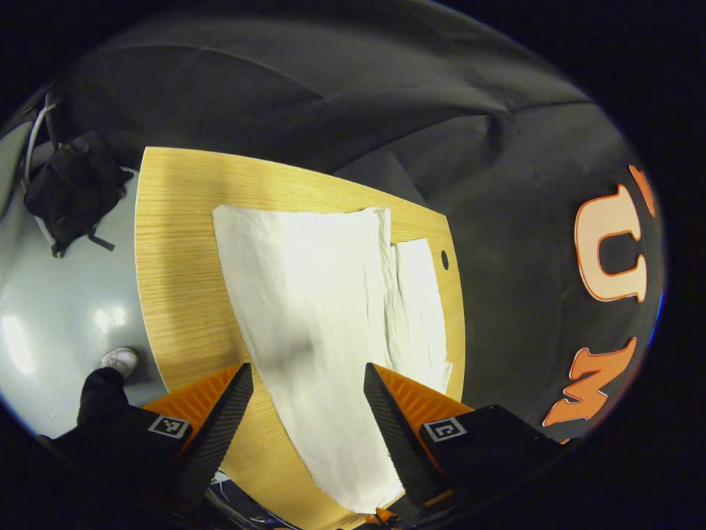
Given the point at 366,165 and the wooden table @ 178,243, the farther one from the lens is the point at 366,165.
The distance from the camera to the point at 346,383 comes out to 21.7 centimeters.
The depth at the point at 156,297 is 11.1 centimeters.
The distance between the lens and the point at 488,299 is 64.5 centimeters.
